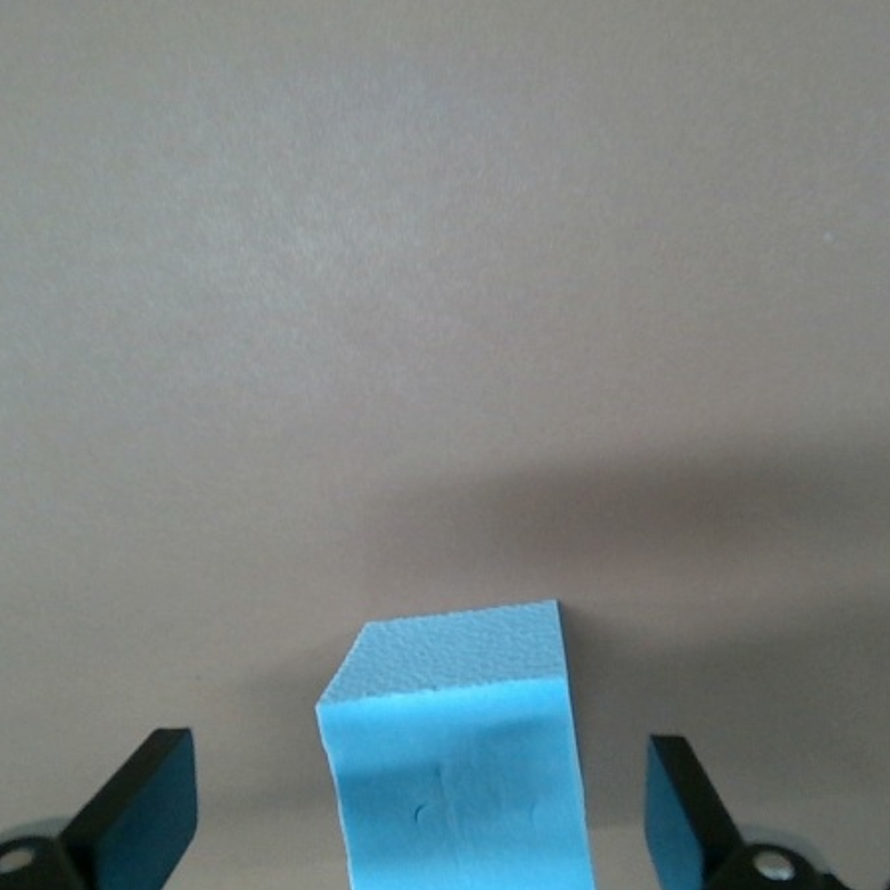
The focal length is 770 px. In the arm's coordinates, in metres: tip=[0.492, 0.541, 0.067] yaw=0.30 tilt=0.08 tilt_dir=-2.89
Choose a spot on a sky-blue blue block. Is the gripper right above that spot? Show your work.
Sky-blue blue block: at (444, 710)
Going straight down, the gripper lands at: (430, 737)
Offset right in the image ≈ 0.003 m
Offset up in the image ≈ 0.006 m
Image right, in the arm's axes = (cos(yaw), sin(yaw)) = (cos(0.30), sin(0.30)) = (0.955, 0.296)
Image up, in the arm's axes = (-sin(yaw), cos(yaw)) = (-0.296, 0.955)
Move = offset right · image right + offset up · image up = 0.003 · (0.955, 0.296) + 0.006 · (-0.296, 0.955) = (0.001, 0.007) m
New position = tip + move = (0.492, 0.541) + (0.001, 0.007) = (0.493, 0.548) m
Length of the move = √(0.001² + 0.007²) = 0.007 m
Lined up (within 0.02 m)? 0.007 < 0.02, so yes
